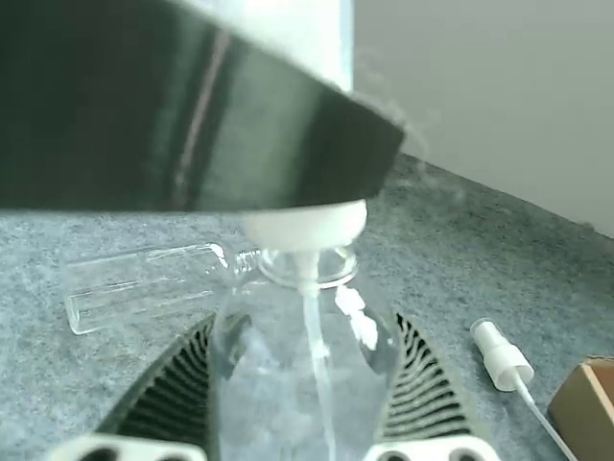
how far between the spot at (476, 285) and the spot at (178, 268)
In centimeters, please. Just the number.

21.9

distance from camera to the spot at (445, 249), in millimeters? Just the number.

364

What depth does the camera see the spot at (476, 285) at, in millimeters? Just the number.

330

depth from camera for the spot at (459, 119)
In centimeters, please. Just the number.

45.4

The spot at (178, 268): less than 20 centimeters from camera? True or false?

False

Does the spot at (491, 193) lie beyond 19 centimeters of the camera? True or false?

True

